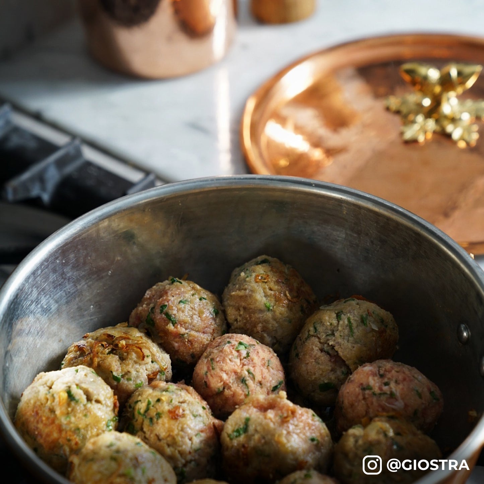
<question>Does the meatball located at [121, 358] fall at a range of less than 800 millimetres from the camera? Answer yes or no.</question>
<answer>yes</answer>
<question>Say how far the meatball located at [121, 358] is from pixel [480, 348]. Tell me briefly.</question>
<answer>I'd say 156 millimetres.</answer>
<question>How far does pixel [480, 348] lie from the point of view of this shot? Tell me briefly.</question>
<answer>384 millimetres, roughly.</answer>
<question>How far from the camera would you say pixel [54, 299] is? Tell me briefly.</question>
<answer>It's about 417 millimetres away.</answer>
<question>Estimate the distance between the camera and pixel [236, 379]. Tell me briefly.</question>
<answer>Looks like 396 millimetres.</answer>
